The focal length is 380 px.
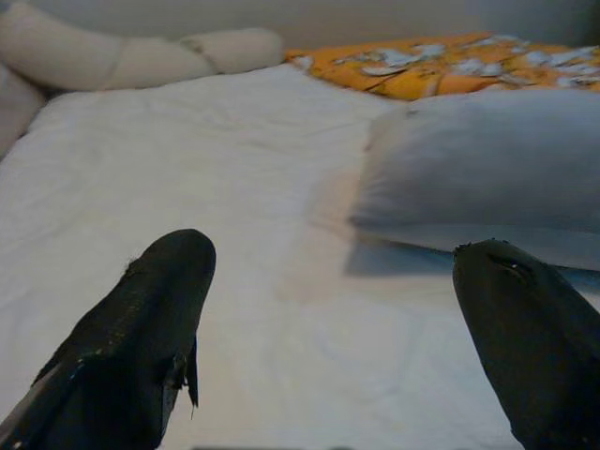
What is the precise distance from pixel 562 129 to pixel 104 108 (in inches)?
36.91

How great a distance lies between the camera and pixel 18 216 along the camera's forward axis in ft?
1.773

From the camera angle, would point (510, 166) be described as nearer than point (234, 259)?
Yes

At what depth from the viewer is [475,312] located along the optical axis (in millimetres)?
90

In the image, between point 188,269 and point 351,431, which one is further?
point 351,431

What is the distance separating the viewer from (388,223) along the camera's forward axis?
357 millimetres

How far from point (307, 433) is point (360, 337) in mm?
95

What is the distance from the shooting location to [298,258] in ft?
1.434

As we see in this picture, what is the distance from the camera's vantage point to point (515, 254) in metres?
0.082

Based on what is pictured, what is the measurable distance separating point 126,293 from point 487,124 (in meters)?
0.375

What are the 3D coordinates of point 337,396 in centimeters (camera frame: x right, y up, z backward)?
(2.8, -13.3, -30.3)

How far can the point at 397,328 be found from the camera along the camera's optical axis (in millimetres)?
351

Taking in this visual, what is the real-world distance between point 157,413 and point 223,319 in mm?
305

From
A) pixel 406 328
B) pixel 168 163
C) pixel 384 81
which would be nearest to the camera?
pixel 406 328

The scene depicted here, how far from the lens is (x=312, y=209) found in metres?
0.524

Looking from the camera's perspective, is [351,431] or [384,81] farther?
[384,81]

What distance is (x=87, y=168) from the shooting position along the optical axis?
2.186 feet

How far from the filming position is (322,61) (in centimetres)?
112.7

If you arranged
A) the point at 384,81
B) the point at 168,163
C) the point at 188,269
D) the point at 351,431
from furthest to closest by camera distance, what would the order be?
1. the point at 384,81
2. the point at 168,163
3. the point at 351,431
4. the point at 188,269

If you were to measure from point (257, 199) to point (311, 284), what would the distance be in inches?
7.69

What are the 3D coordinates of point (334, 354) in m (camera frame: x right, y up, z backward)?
(0.028, -0.110, -0.332)

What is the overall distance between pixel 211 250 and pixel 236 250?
358mm

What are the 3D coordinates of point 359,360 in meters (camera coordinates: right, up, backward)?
(0.049, -0.113, -0.326)
